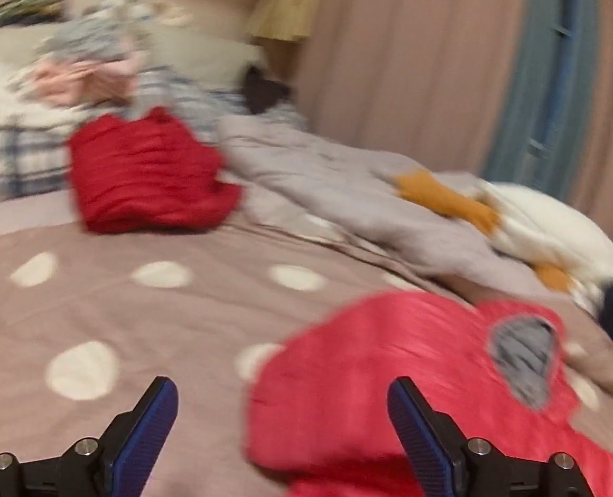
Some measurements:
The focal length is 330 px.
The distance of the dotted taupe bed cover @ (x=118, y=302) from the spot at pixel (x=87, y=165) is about 298 millimeters.
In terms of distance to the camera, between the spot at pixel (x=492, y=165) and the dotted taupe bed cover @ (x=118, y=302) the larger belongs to the spot at pixel (x=492, y=165).
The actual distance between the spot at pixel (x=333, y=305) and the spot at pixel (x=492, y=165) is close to 1093 millimeters.
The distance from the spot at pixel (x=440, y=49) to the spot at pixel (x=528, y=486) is 1520 millimeters.
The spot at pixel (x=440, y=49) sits 1131 millimeters from the camera.
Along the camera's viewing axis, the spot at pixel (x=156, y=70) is 782 millimeters out.
